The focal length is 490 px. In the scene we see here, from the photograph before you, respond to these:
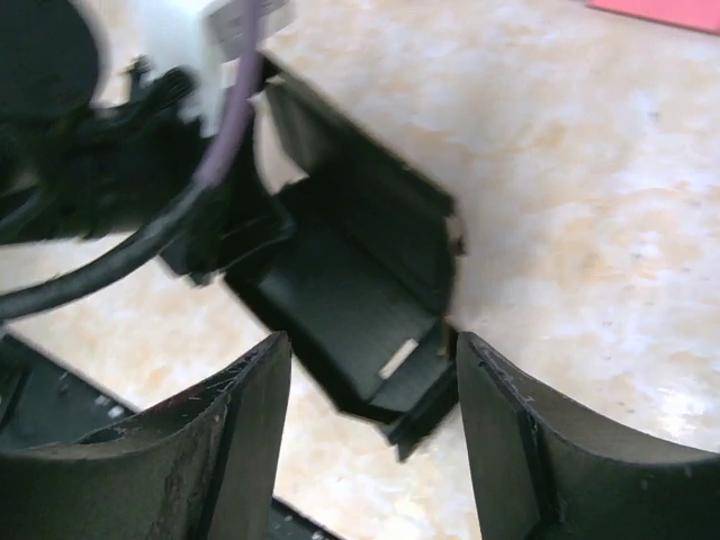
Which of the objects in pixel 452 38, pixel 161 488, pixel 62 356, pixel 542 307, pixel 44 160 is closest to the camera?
pixel 161 488

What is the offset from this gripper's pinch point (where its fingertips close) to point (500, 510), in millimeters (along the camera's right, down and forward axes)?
(24, 28, -51)

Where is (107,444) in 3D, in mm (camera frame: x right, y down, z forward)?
(-34, 24, 67)

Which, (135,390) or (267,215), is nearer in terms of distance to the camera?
(267,215)

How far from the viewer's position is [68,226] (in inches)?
8.00

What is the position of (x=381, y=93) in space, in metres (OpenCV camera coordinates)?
(0.016, -0.122, 0.337)

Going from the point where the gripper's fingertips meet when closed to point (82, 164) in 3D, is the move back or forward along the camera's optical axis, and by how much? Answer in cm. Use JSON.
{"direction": "forward", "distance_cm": 4.8}

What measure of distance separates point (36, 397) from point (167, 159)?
299mm

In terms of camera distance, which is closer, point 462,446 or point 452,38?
point 462,446

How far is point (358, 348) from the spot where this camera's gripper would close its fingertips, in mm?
167

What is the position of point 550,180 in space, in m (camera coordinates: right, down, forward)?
(0.115, -0.054, 0.286)

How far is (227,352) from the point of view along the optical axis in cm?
35.0

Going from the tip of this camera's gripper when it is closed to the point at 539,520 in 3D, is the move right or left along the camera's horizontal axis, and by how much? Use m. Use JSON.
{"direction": "right", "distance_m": 0.024}

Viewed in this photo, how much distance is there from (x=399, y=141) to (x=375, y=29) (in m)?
0.089

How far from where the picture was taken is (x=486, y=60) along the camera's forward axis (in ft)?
1.025

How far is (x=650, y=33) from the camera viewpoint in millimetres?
277

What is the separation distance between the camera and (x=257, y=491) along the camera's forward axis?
0.366 ft

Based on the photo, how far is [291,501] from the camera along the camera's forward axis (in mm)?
315

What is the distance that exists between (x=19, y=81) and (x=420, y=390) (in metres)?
0.240

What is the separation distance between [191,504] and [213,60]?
0.576 feet

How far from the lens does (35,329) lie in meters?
0.423

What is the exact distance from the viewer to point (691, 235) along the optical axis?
0.254 metres

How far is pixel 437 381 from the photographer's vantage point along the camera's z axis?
291 millimetres

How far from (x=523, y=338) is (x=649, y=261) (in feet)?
0.265

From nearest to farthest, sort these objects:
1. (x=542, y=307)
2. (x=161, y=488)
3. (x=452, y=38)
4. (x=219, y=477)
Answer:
(x=161, y=488) → (x=219, y=477) → (x=542, y=307) → (x=452, y=38)

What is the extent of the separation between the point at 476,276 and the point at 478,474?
0.186 metres

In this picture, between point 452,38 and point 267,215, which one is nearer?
point 267,215
